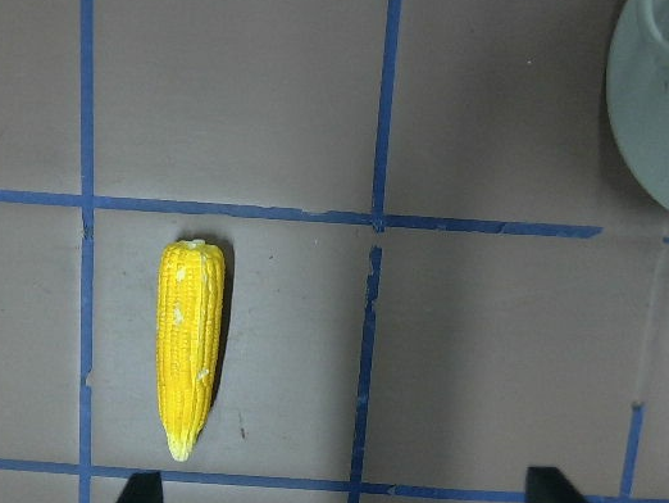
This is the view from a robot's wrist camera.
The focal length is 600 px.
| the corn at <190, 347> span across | 4.6 cm |
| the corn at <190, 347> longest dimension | 17.8 cm |
